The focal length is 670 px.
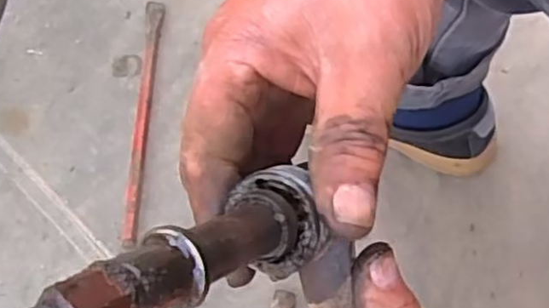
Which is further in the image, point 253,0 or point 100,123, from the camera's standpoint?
point 100,123

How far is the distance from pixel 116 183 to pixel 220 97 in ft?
1.65

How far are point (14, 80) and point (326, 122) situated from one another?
609mm

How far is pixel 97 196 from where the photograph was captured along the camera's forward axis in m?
0.70

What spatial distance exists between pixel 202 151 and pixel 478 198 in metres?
0.55

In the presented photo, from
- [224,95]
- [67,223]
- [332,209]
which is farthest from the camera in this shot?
[67,223]

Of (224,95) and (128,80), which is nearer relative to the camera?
(224,95)

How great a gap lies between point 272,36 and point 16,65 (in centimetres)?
59.5

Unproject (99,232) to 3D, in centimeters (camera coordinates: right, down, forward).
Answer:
(-17.9, 8.1, 68.6)

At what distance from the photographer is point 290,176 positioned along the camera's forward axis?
213 mm

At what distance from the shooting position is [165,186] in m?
0.71

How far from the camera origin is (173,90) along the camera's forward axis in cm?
73.0

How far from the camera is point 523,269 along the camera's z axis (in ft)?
2.28

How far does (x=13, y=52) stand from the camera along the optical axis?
0.74 meters

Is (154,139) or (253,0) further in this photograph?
(154,139)

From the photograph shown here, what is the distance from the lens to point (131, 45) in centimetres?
74.7

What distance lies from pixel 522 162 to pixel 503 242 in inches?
3.53

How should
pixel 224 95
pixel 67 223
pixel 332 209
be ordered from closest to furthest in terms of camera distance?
pixel 332 209, pixel 224 95, pixel 67 223

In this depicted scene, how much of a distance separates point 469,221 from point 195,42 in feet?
1.17

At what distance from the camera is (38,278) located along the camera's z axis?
668 millimetres

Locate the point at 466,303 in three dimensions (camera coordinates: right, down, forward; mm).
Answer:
(195, 152, 683)

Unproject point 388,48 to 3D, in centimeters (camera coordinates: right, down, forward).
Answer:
(3.6, -3.3, 21.0)

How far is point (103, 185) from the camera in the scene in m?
0.70
